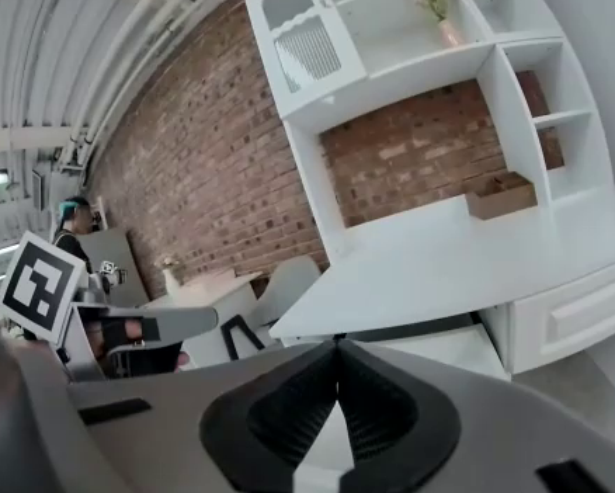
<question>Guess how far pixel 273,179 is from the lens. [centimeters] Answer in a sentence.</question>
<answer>The camera is separated from pixel 273,179 by 107.8 centimeters.</answer>
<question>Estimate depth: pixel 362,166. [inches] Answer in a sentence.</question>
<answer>In camera coordinates, pixel 362,166 has a depth of 34.3 inches.</answer>
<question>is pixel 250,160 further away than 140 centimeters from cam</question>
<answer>No</answer>
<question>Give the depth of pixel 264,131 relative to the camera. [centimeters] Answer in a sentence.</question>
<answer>From where the picture was taken, pixel 264,131 is about 103.0 centimeters away.</answer>
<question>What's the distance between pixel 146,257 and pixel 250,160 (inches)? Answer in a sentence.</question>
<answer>Measured point to point, pixel 146,257 and pixel 250,160 are 62.7 inches apart.</answer>
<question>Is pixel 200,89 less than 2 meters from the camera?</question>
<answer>Yes</answer>
